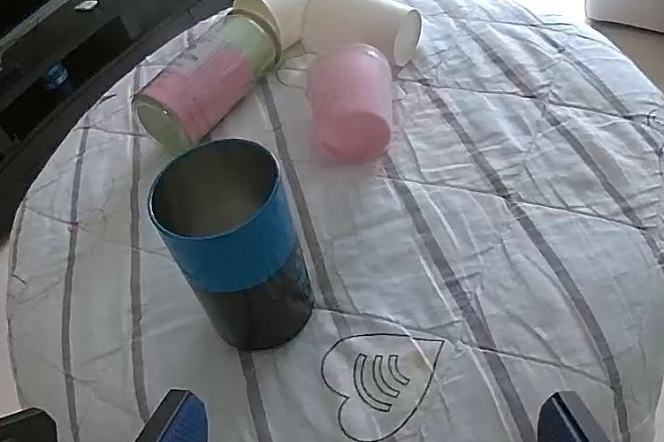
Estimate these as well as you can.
Is the right half of the image free of the blue cup? Answer in JSON.

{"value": "yes"}

If you stood in front of the camera facing into its lens, which hand would be on the side of the blue cup: right or left? Answer in JSON.

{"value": "right"}

